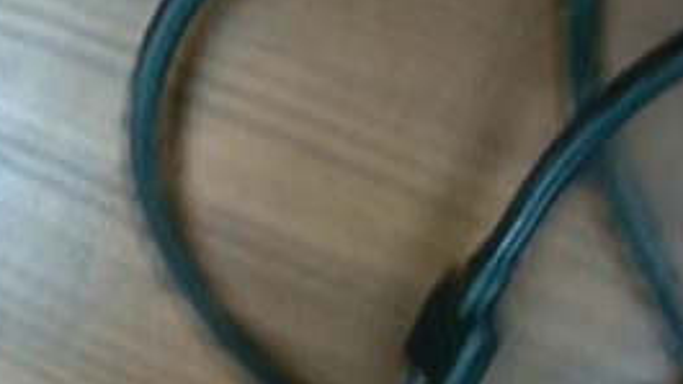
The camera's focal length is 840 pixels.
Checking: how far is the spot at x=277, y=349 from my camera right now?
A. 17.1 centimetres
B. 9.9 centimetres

A

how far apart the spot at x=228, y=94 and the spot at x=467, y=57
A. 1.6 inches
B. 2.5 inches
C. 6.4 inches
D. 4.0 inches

A

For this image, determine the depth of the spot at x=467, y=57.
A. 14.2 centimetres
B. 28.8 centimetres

A

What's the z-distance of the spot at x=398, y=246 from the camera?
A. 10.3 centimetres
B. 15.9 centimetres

B

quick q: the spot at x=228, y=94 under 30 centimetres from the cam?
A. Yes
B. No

A

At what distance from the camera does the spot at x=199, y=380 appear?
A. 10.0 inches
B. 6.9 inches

B

